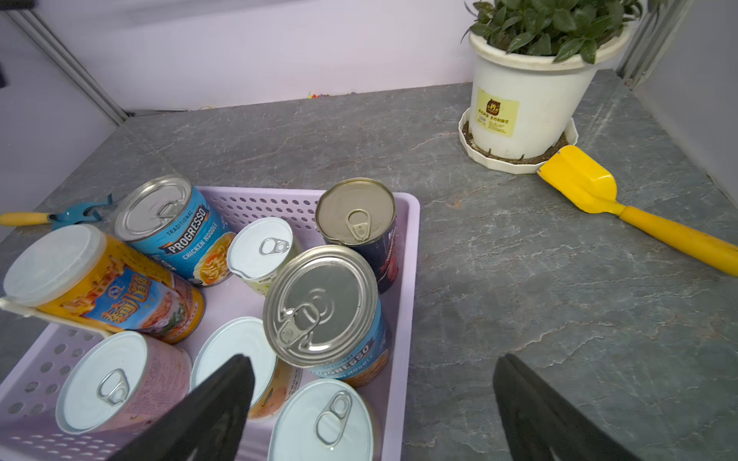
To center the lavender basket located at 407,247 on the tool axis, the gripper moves 32 mm to the right and 36 mm down.
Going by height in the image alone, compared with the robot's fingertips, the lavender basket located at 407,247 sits higher.
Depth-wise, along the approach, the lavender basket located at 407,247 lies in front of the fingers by 141 mm.
